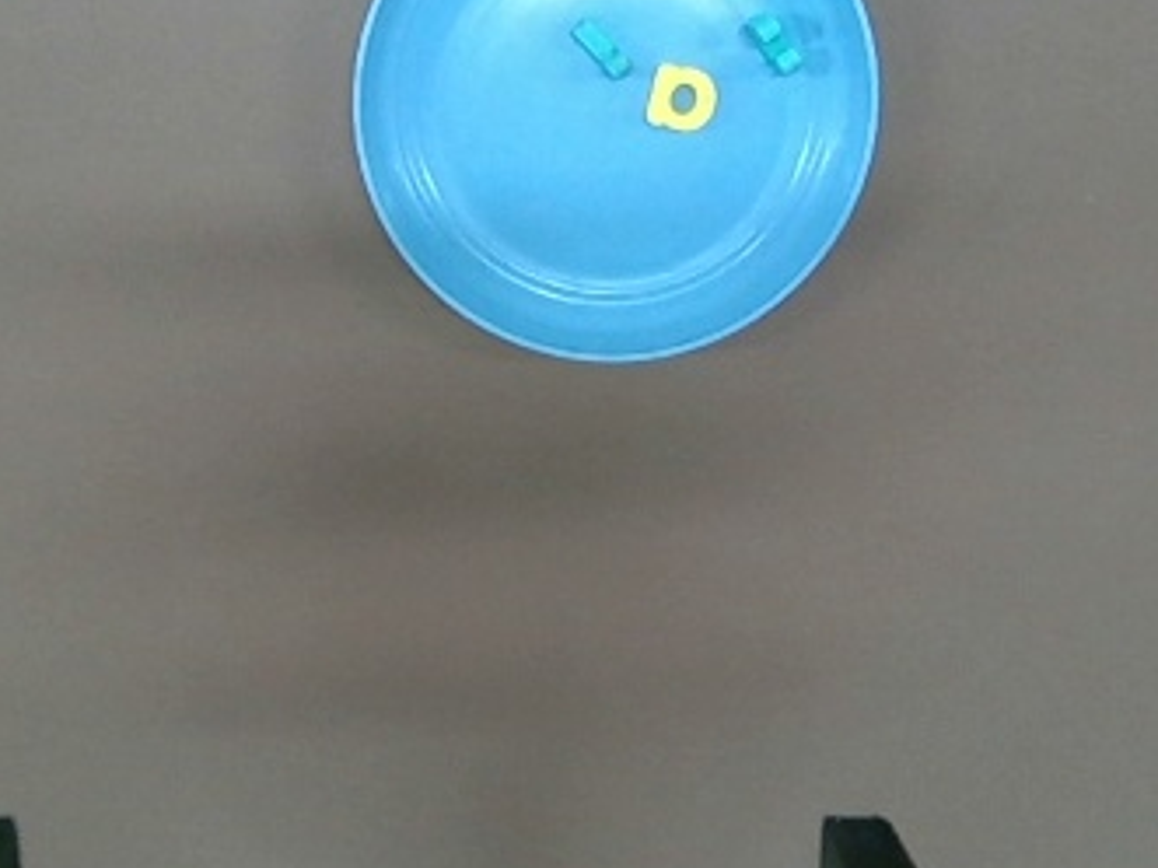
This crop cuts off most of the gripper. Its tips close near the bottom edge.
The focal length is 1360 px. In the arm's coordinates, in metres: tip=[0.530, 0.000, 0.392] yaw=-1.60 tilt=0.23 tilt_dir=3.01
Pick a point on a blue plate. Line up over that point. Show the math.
Blue plate: pixel (523, 215)
Where the gripper would land: (506, 182)
Gap right in the image: about 0.006 m
Gap up in the image: about -0.013 m
Image right, in the arm's axes = (cos(yaw), sin(yaw)) = (cos(-1.60), sin(-1.60)) = (-0.029, -1.000)
Image up, in the arm's axes = (-sin(yaw), cos(yaw)) = (1.000, -0.029)
Move = gap right * image right + gap up * image up = 0.006 * (-0.029, -1.000) + (-0.013) * (1.000, -0.029) = (-0.013, -0.006) m
New position = tip + move = (0.530, 0.000) + (-0.013, -0.006) = (0.517, -0.006) m
Distance to move = sqrt((-0.013)^2 + (-0.006)^2) = 0.014 m
Lined up before the move (within 0.02 m)? 0.014 < 0.02, so yes
